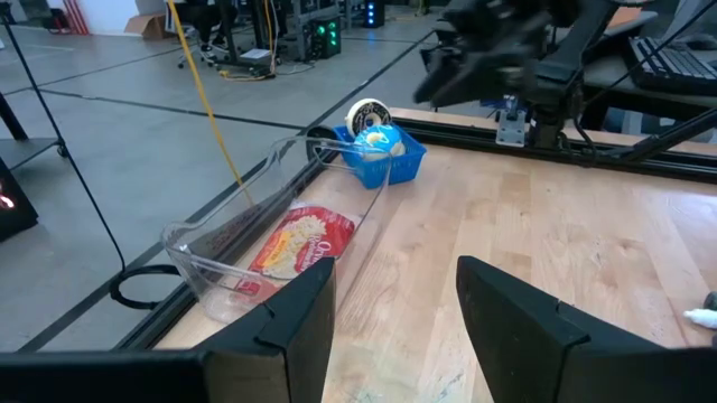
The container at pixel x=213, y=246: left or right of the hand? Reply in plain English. Horizontally, the container at pixel x=213, y=246 is offset from the gripper to the left.
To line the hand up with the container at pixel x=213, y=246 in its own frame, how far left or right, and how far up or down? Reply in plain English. To line the gripper up with the container at pixel x=213, y=246 in its own frame, it should move 7.5 inches left and 5.6 inches down.
